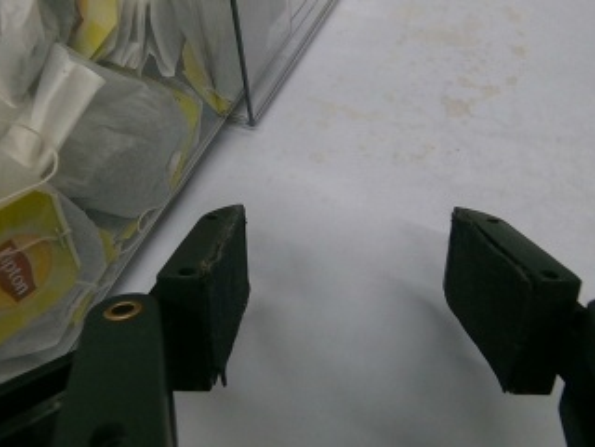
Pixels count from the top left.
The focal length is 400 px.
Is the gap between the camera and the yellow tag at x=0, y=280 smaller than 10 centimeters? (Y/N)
Y
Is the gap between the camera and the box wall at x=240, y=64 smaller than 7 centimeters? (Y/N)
N
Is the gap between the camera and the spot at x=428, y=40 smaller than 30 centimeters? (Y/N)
Y
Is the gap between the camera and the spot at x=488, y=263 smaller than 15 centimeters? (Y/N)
Y
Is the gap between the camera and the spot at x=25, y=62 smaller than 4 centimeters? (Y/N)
N
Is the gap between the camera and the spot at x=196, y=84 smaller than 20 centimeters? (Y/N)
Y
